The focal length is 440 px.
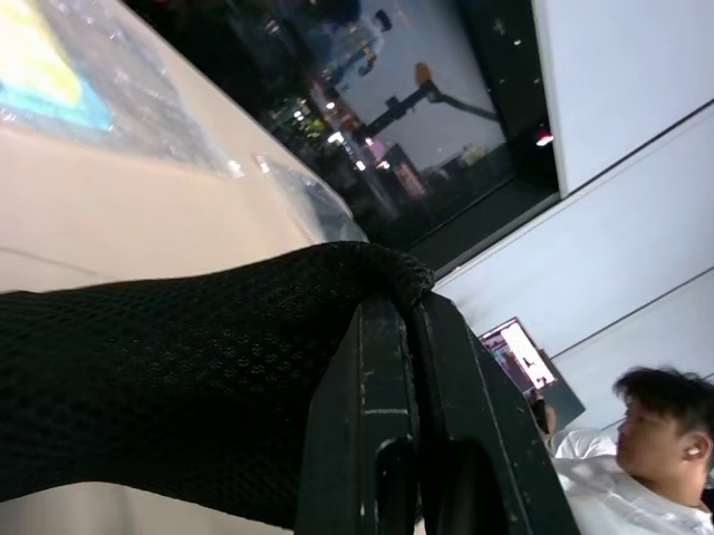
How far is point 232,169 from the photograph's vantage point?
42.2 centimetres

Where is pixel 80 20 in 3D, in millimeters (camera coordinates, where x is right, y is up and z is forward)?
(-195, 174, 304)

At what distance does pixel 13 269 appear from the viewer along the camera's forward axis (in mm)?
157

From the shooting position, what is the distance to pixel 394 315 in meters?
0.076

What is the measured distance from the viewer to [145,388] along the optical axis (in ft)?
0.304

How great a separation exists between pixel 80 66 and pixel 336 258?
278mm

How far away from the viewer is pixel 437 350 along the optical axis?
0.069 m

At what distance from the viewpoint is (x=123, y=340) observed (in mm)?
99

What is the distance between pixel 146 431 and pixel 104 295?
0.040 m

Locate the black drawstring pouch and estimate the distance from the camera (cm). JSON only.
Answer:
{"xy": [167, 378], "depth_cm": 9.3}

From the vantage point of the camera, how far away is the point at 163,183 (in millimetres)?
298

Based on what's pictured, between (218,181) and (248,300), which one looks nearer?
(248,300)

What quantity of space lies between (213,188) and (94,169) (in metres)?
0.132

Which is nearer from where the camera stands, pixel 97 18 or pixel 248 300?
pixel 248 300

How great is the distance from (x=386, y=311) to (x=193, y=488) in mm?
69

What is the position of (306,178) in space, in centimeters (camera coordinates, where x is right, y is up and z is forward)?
(-7.9, 13.5, 66.3)

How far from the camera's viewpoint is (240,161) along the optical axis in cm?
47.0

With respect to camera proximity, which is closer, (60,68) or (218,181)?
(60,68)
